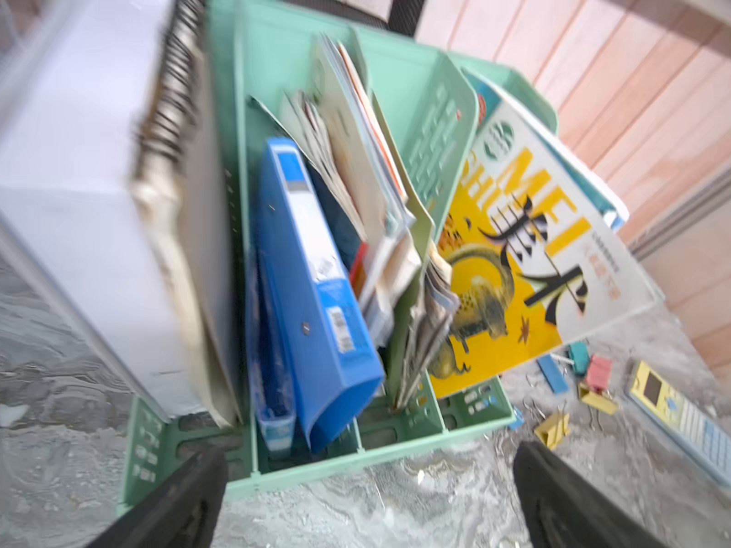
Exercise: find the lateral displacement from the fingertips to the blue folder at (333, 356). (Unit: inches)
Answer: 0.6 in left
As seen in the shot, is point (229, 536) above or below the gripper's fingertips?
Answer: below
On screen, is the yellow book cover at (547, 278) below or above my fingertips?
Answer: above
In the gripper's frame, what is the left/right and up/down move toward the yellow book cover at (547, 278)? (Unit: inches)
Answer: 5.6 in right, 0.9 in down
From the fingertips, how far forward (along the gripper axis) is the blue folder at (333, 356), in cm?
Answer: ~4.3 cm
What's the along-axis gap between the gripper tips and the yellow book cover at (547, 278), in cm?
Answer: ~15.9 cm
